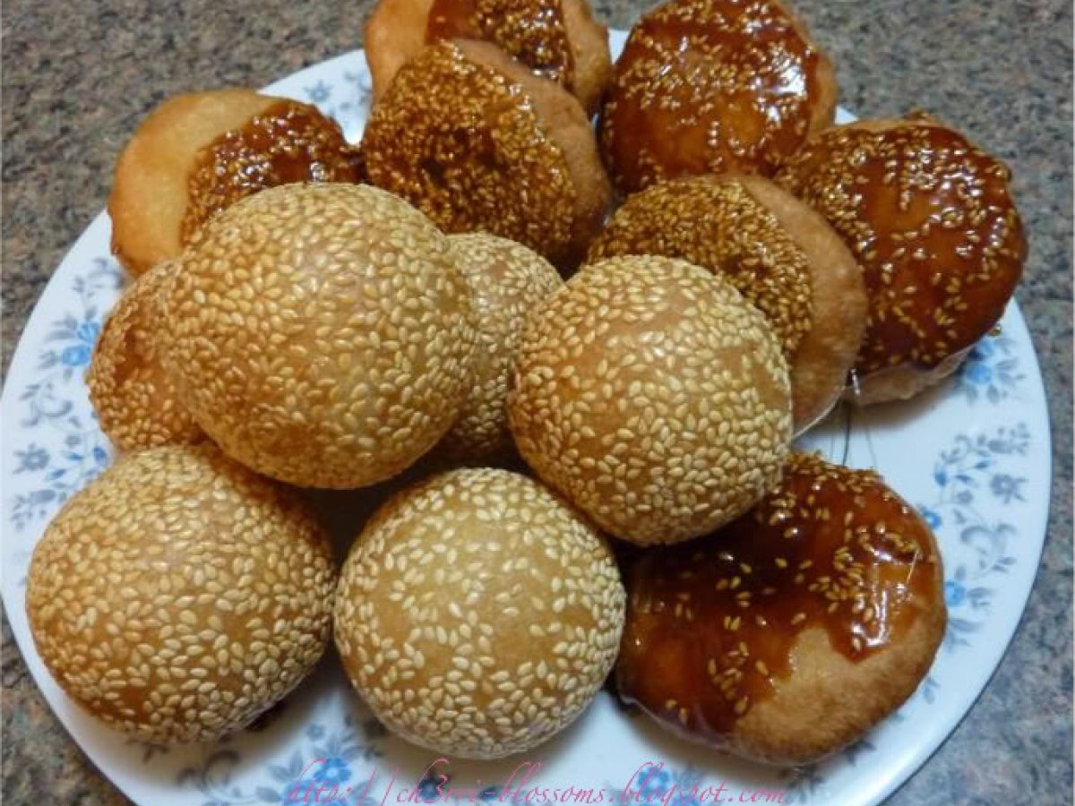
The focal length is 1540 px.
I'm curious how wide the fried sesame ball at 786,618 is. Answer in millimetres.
68 mm.
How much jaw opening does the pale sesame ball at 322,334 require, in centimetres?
5.9 cm.
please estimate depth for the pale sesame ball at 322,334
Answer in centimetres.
27.8 cm.
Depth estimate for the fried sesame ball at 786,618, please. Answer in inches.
12.0 in.
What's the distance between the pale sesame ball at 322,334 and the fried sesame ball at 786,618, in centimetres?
10.8 cm.
